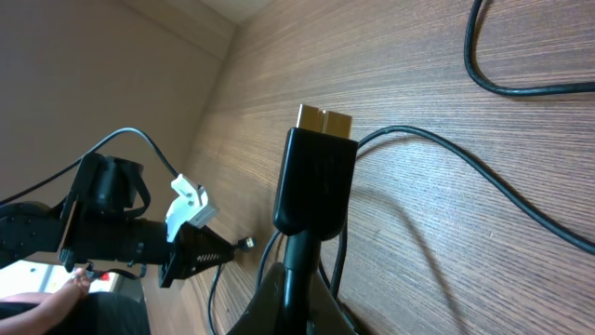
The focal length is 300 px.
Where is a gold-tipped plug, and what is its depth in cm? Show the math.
Location: (329, 122)
Endpoints: (299, 115), (350, 127)
Size in pixels = √((350 - 299)² + (127 - 115)²) = 52 px
Actual size ≈ 1.5 cm
Depth = focal length · actual size / size in pixels = 300 · 1.5 / 52 = 8.7 cm
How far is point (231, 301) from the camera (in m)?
0.423
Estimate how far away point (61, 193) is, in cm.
73.9
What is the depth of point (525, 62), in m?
0.208
